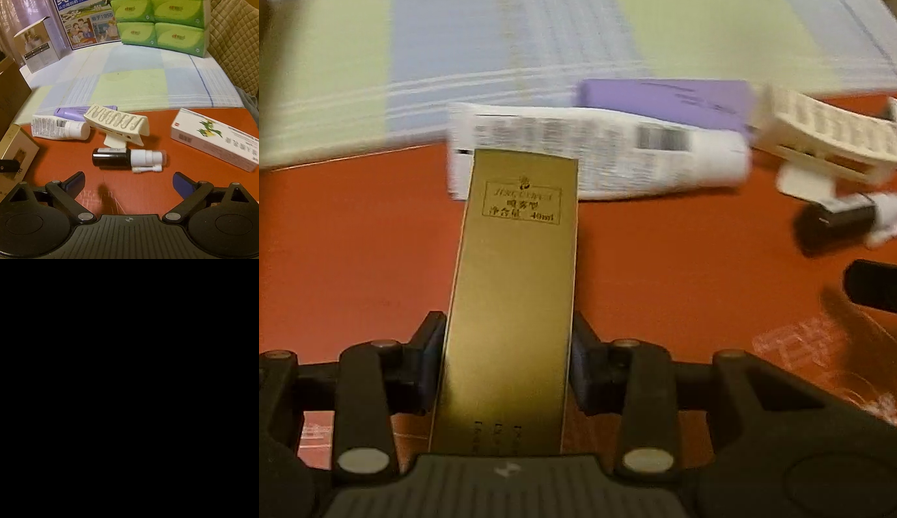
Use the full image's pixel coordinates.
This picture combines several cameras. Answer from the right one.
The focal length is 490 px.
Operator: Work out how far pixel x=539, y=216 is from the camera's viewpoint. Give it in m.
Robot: 0.137 metres
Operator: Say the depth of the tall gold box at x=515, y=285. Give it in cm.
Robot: 12.8 centimetres
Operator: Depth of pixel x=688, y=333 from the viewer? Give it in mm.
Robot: 208 millimetres
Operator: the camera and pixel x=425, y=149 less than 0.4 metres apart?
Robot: Yes
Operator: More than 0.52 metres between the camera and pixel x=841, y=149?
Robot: No
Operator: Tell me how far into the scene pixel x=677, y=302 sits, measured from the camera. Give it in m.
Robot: 0.213 metres
